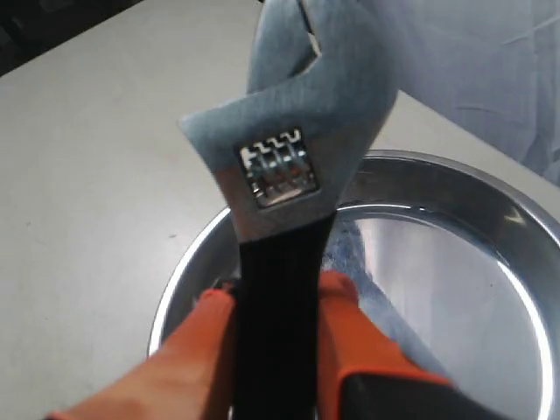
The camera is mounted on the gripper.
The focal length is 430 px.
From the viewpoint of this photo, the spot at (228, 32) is 59.8 cm away.
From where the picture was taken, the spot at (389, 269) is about 28.9 cm away.
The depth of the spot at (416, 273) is 28.2 cm.
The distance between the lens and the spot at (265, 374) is 11.5 cm.
